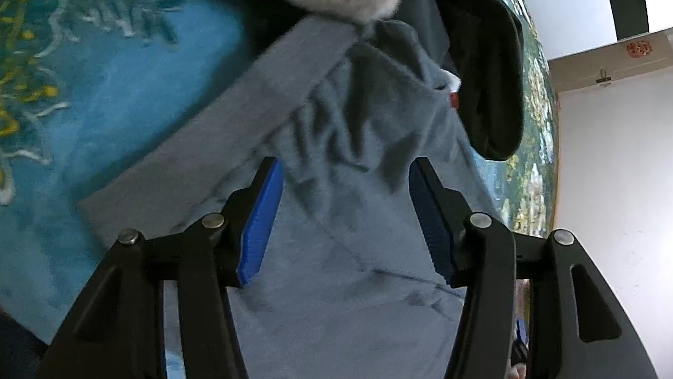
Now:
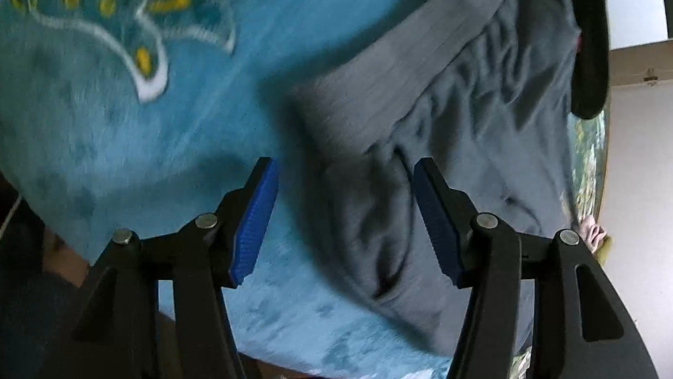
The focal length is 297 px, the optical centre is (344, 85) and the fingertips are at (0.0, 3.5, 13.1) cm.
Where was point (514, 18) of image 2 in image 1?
[343, 92]
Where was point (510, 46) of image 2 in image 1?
[335, 127]
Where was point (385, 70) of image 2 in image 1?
[161, 178]
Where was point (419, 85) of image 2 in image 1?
[201, 190]
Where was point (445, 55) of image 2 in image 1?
[241, 152]
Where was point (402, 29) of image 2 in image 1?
[186, 132]
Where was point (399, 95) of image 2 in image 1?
[177, 202]
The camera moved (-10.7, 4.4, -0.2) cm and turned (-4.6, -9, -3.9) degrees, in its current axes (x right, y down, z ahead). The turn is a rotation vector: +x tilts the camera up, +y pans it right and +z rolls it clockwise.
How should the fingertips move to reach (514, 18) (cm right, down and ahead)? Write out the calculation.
Match in image 1: (343, 92)
Lens distortion: too large to triangulate
Estimated depth ≈ 21.6 cm
Right of the camera ≈ 14.4 cm
Down from the camera ≈ -5.7 cm
Offset = (right, down, depth) − fingertips = (14.4, -5.7, 21.6) − (0.0, 3.5, 13.1) = (14.4, -9.2, 8.5) cm
Is that point where the fingertips would close? no
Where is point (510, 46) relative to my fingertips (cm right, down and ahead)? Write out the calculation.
Match in image 1: (335, 127)
Lens distortion: too large to triangulate
Estimated depth ≈ 21.0 cm
Right of the camera ≈ 13.3 cm
Down from the camera ≈ -3.1 cm
Offset = (right, down, depth) − fingertips = (13.3, -3.1, 21.0) − (0.0, 3.5, 13.1) = (13.3, -6.6, 7.9) cm
Is that point where the fingertips would close? no
